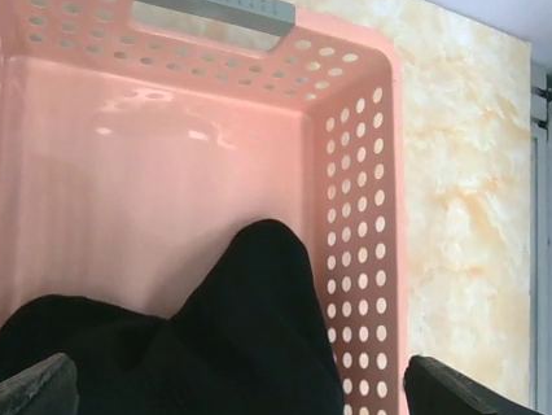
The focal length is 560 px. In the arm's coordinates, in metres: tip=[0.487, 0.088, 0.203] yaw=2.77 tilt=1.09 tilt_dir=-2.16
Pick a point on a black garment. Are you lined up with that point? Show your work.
Black garment: pixel (211, 392)
Going straight down, the gripper lands at: (150, 375)
Gap right in the picture ~ 0.025 m
Gap up in the picture ~ -0.007 m
Picture right, in the arm's axes = (cos(yaw), sin(yaw)) = (cos(2.77), sin(2.77)) = (-0.932, 0.363)
Picture up, in the arm's axes = (-sin(yaw), cos(yaw)) = (-0.363, -0.932)
Move = gap right * picture right + gap up * picture up = 0.025 * (-0.932, 0.363) + (-0.007) * (-0.363, -0.932) = (-0.021, 0.016) m
New position = tip + move = (0.487, 0.088) + (-0.021, 0.016) = (0.466, 0.104) m
Length of the move = sqrt((-0.021)**2 + 0.016**2) = 0.026 m
Lined up (within 0.02 m)? 0.026 >= 0.02, so no
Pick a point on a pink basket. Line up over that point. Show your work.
Pink basket: pixel (154, 135)
Going straight down, the gripper lands at: (150, 375)
Gap right in the picture ~ 0.010 m
Gap up in the picture ~ 0.141 m
Picture right, in the arm's axes = (cos(yaw), sin(yaw)) = (cos(2.77), sin(2.77)) = (-0.932, 0.363)
Picture up, in the arm's axes = (-sin(yaw), cos(yaw)) = (-0.363, -0.932)
Move = gap right * picture right + gap up * picture up = 0.010 * (-0.932, 0.363) + 0.141 * (-0.363, -0.932) = (-0.061, -0.128) m
New position = tip + move = (0.487, 0.088) + (-0.061, -0.128) = (0.426, -0.040) m
Length of the move = sqrt((-0.061)**2 + (-0.128)**2) = 0.142 m
Lined up before the move (within 0.02 m)? 0.142 >= 0.02, so no
